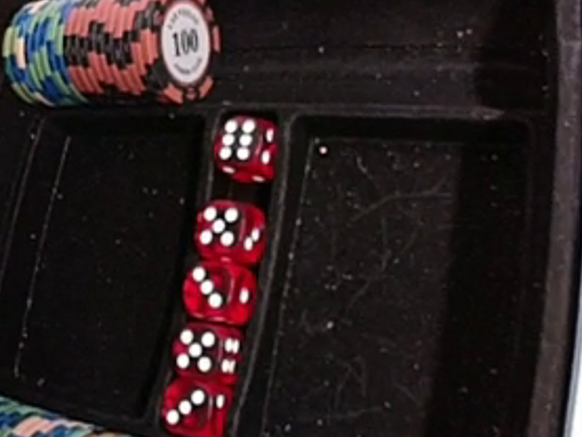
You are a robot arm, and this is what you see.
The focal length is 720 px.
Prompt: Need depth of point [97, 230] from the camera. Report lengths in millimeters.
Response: 239 millimeters.

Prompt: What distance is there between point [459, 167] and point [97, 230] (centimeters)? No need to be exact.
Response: 12 centimeters.

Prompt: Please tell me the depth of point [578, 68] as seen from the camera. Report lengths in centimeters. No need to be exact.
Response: 16 centimeters.

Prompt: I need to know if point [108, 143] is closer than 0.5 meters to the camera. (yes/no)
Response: Yes.

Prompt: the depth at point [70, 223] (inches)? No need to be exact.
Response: 10 inches.

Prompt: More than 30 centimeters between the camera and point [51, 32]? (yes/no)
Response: No.

